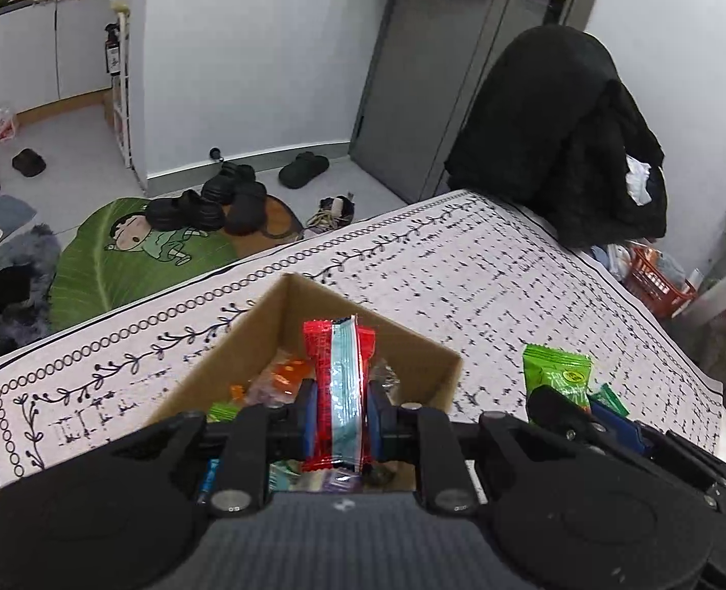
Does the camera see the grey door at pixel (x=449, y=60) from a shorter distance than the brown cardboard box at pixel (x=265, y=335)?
No.
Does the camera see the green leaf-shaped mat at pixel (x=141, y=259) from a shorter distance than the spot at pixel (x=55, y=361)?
No.
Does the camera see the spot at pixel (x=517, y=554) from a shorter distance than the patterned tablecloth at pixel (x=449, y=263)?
Yes.
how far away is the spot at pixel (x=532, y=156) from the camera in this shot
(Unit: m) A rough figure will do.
0.55m.
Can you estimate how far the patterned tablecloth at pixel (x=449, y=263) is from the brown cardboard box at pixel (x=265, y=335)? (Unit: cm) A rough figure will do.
29cm.
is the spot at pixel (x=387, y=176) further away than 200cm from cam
No.
